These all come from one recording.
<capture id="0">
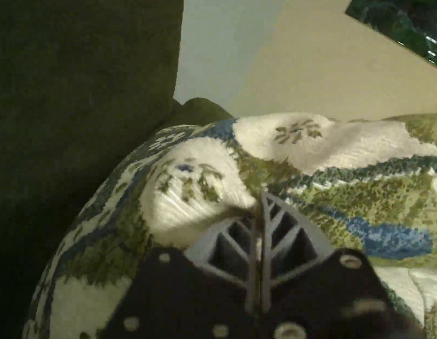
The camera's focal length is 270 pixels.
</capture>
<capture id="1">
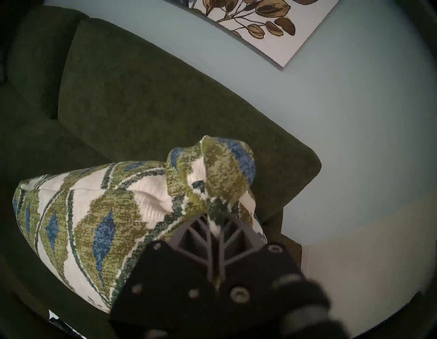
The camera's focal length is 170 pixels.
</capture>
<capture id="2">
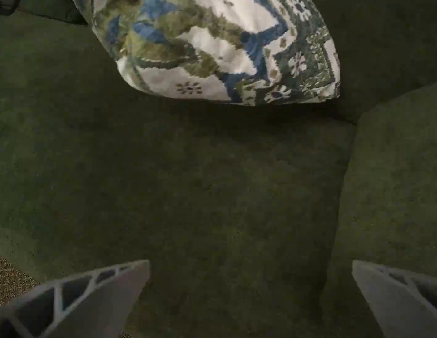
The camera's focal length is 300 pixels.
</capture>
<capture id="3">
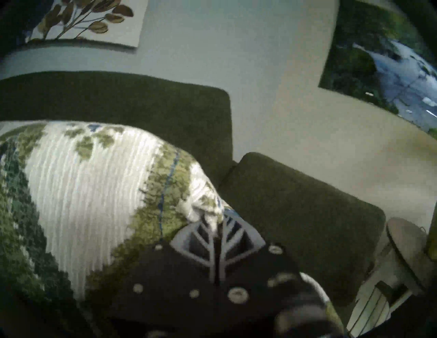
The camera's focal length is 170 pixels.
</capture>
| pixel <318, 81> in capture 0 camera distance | 1.302 metres |
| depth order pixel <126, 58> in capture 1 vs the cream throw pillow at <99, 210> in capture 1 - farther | Pixel <126, 58> in capture 1 |
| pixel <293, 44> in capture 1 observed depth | 0.532 metres |
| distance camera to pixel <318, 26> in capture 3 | 1.029 metres |
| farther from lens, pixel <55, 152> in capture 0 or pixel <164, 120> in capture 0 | Pixel <164, 120> in capture 0 |
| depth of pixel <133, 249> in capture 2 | 0.446 metres |
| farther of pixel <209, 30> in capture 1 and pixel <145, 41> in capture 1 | Pixel <209, 30> in capture 1 |
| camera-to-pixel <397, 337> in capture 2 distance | 0.074 metres |
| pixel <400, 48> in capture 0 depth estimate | 1.004 metres |
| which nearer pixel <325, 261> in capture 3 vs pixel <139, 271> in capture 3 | Pixel <139, 271> in capture 3 |
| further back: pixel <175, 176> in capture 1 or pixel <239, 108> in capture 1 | Pixel <239, 108> in capture 1 |
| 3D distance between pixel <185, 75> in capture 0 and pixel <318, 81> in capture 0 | 0.690 metres |
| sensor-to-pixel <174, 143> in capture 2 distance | 0.568 metres |
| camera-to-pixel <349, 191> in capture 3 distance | 1.151 metres |
